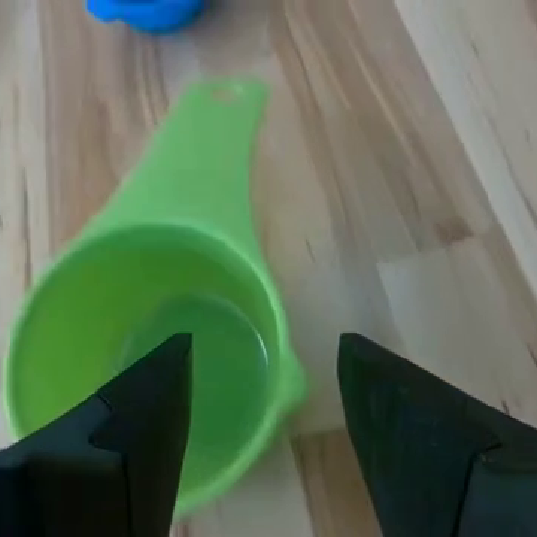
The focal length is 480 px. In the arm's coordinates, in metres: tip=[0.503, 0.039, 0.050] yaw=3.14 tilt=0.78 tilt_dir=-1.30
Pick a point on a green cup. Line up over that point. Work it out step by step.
Green cup: pixel (225, 358)
Spot straight below the gripper: (280, 365)
Gap right in the picture ≈ -0.025 m
Gap up in the picture ≈ 0.012 m
Picture right, in the arm's axes = (cos(yaw), sin(yaw)) = (cos(3.14), sin(3.14)) = (-1.000, 0.002)
Picture up, in the arm's axes = (-sin(yaw), cos(yaw)) = (-0.002, -1.000)
Move = gap right × picture right + gap up × picture up = -0.025 × (-1.000, 0.002) + 0.012 × (-0.002, -1.000) = (0.025, -0.012) m
Goal = tip + move = (0.503, 0.039) + (0.025, -0.012) = (0.528, 0.027) m
Distance to move = √(0.025² + (-0.012)²) = 0.028 m
Lined up before the move (within 0.02 m)? 0.028 ≥ 0.02, so no
